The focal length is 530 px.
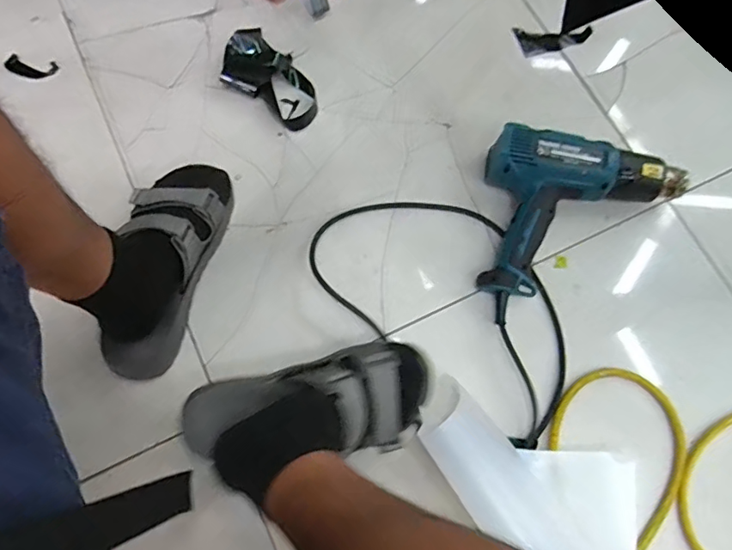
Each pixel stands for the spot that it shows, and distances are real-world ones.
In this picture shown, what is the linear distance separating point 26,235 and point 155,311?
0.883 ft

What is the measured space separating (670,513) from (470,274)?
0.327 metres

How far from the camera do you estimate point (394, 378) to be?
52.5 cm

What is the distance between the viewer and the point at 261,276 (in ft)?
2.039

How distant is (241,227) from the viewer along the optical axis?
25.14 inches

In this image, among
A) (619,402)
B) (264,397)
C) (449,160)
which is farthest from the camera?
(449,160)

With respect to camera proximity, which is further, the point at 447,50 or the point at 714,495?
the point at 447,50

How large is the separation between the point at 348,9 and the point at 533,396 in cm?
58.3

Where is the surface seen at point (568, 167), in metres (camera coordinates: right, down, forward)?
(0.231, -0.123, 0.600)

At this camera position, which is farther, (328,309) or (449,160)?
(449,160)

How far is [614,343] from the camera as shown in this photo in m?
0.621

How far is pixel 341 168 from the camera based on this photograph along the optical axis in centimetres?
66.5

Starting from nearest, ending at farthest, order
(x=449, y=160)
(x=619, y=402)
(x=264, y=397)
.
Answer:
(x=264, y=397) → (x=619, y=402) → (x=449, y=160)

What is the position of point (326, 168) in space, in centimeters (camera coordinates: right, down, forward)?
(-5.0, -13.5, 66.6)

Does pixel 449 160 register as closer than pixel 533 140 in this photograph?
No

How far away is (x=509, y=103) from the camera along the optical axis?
0.704 m

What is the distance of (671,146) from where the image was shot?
0.699 meters

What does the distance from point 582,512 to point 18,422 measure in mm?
486

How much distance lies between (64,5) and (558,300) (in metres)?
0.785

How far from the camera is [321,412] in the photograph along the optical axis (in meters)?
0.483

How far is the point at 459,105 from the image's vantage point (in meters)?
0.703

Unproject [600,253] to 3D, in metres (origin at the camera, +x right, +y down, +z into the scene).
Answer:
(0.290, -0.027, 0.651)

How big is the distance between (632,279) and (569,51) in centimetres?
33.1
